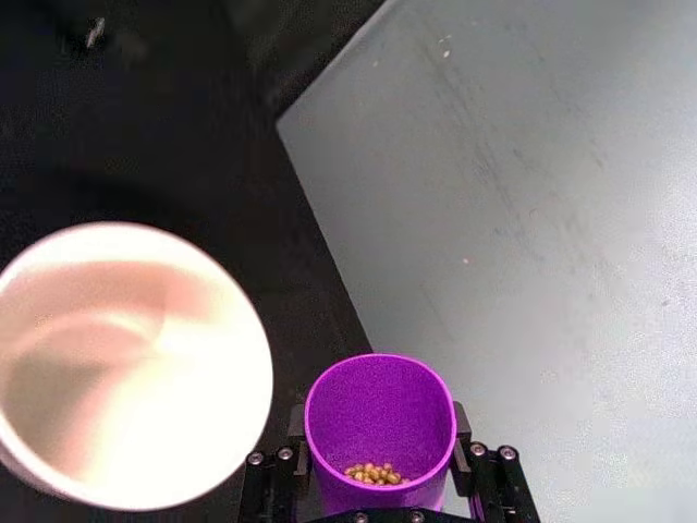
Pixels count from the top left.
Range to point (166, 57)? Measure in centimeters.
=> 44.1
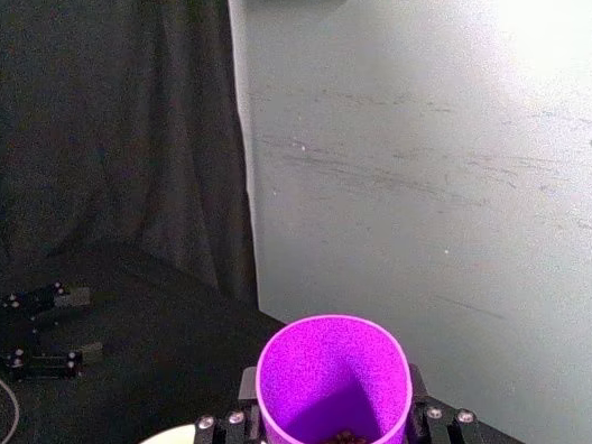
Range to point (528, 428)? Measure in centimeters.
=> 73.2
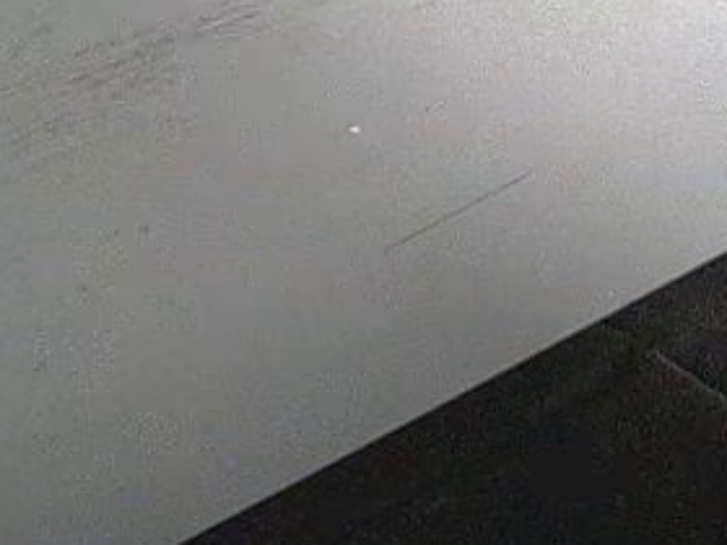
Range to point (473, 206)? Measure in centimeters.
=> 74.3
